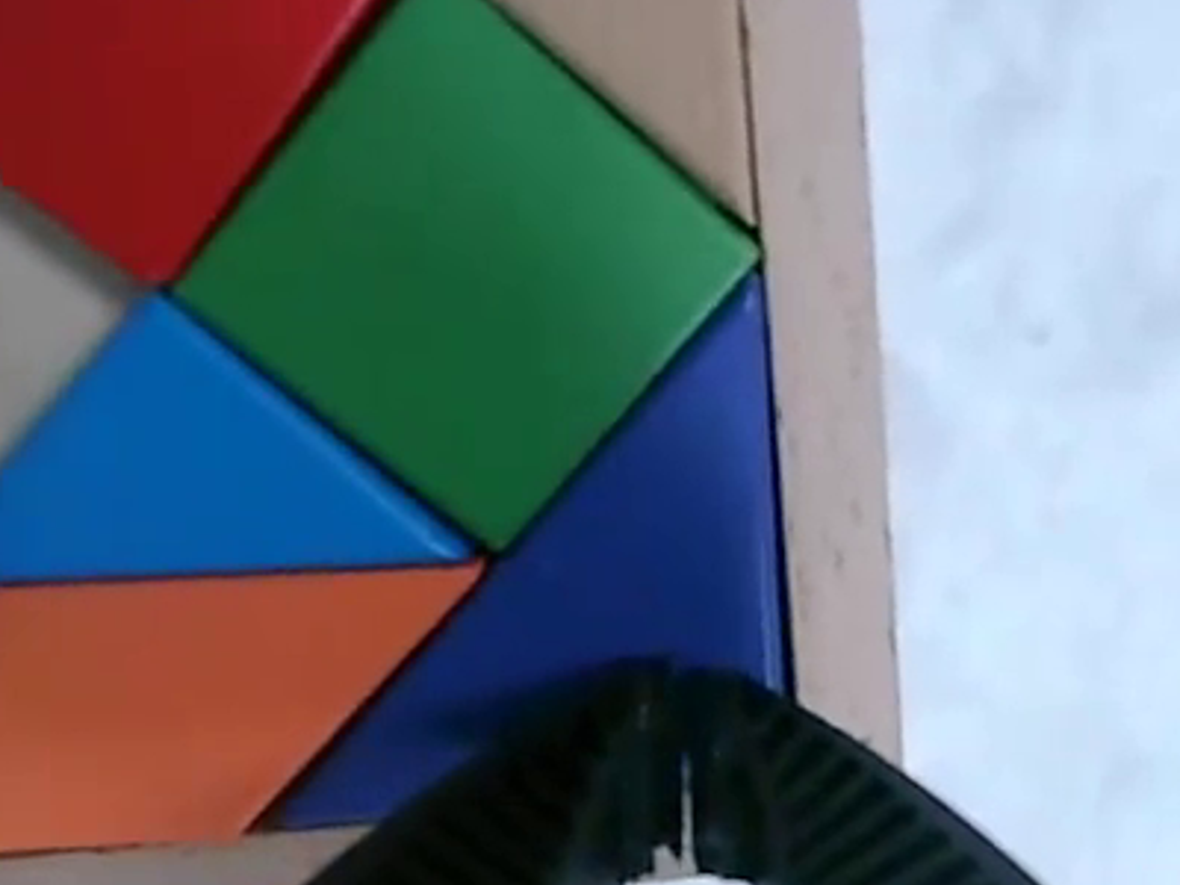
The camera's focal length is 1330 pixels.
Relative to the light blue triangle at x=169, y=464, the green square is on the right in the image.
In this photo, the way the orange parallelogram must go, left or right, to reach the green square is right.
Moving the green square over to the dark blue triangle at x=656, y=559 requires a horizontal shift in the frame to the right.
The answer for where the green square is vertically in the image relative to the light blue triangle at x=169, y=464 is up.
